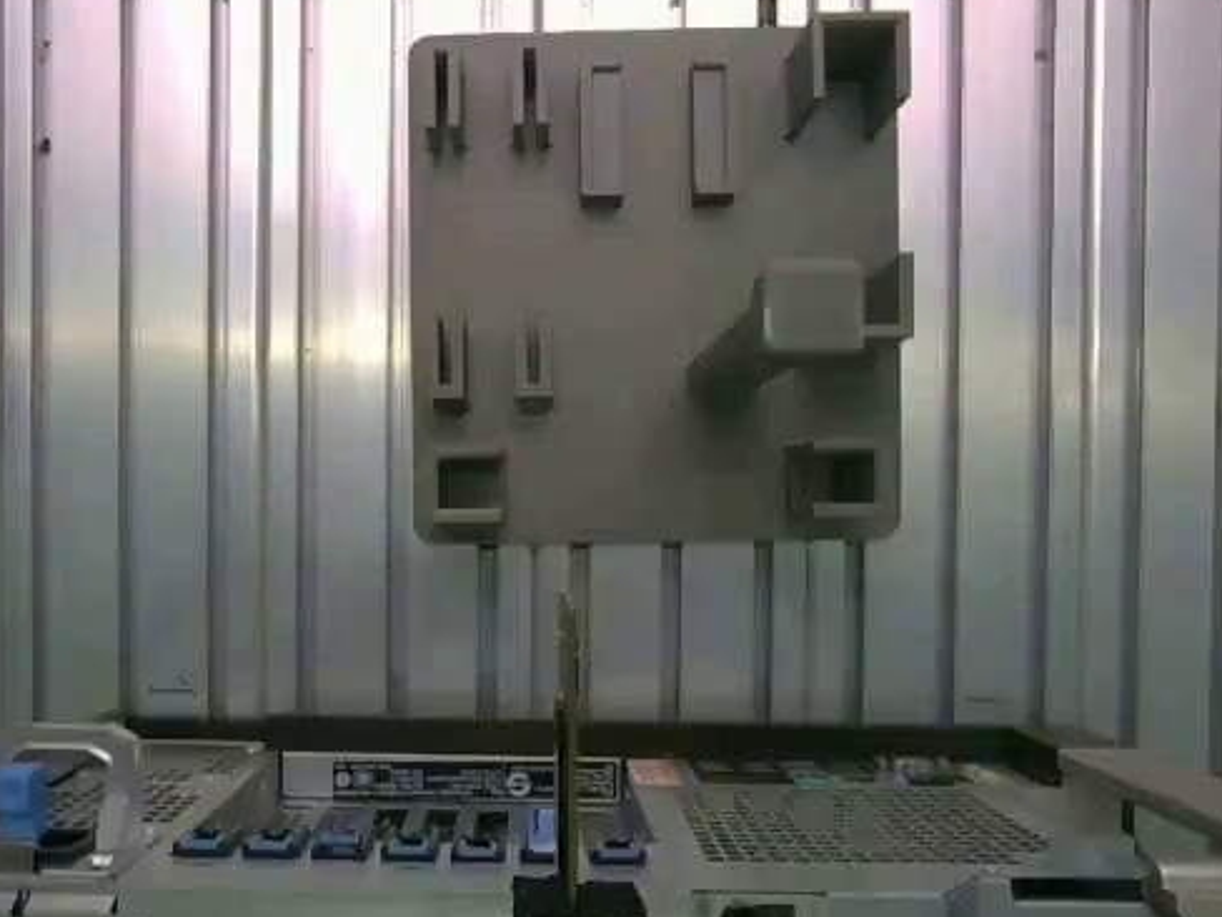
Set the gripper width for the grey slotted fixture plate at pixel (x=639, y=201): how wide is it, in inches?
Around 7.9 inches across.
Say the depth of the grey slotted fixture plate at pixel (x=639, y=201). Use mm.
I'd say 421 millimeters.
